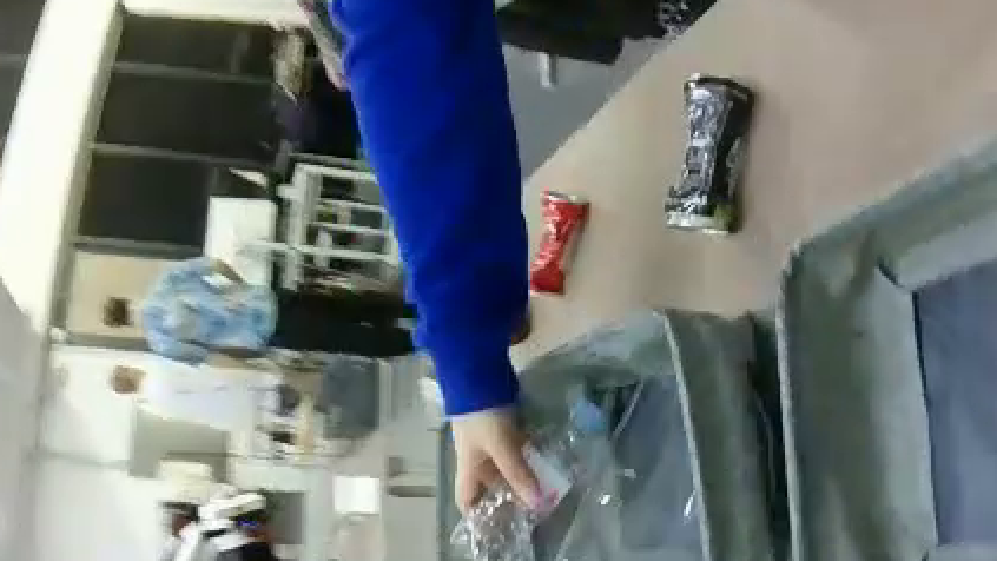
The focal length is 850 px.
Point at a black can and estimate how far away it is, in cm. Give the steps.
Location: (720, 107)
Edges: (700, 229), (718, 79)
Size in pixels = √((718 − 700)² + (229 − 79)²) = 151 px
Physical size ≈ 12.5 cm
Depth = focal length × physical size ÷ size in pixels = 850 × 12.5 ÷ 151 = 70.4 cm
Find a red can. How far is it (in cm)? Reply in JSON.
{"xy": [566, 213], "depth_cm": 95.0}
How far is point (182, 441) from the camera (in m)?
5.45
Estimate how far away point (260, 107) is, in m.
5.53
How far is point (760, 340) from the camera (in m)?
0.63
